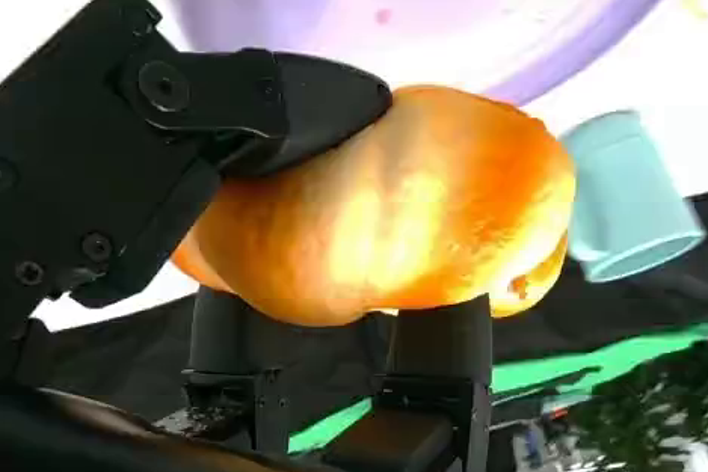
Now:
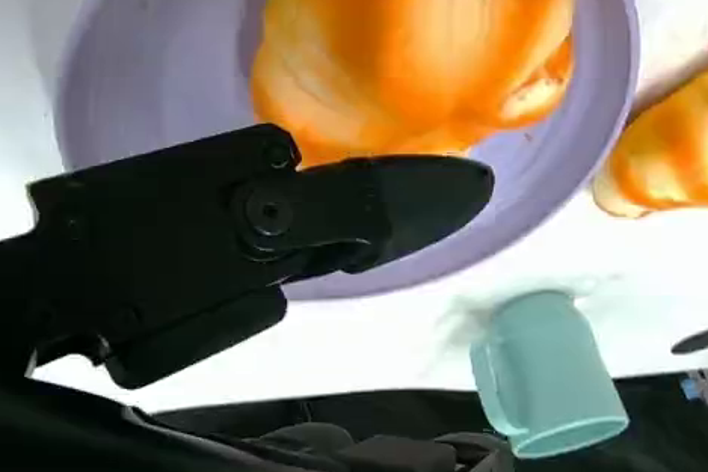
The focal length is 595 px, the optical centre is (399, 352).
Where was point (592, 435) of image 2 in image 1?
[665, 252]
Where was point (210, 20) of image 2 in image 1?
out of view
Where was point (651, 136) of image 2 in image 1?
out of view
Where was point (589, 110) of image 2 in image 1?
out of view
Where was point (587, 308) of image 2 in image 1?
[655, 125]
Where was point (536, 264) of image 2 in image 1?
[609, 83]
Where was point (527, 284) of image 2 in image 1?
[597, 105]
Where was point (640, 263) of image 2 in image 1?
out of view
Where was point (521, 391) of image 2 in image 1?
[596, 216]
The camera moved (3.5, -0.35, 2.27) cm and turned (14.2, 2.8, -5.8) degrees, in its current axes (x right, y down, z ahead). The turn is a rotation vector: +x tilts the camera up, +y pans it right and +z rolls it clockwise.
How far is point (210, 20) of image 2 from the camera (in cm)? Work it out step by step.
Match in image 1: out of view, so can't triangulate
Depth by eye ≈ 17.6 cm
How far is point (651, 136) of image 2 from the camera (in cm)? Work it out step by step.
Match in image 1: out of view, so can't triangulate
Depth by eye ≈ 24.8 cm
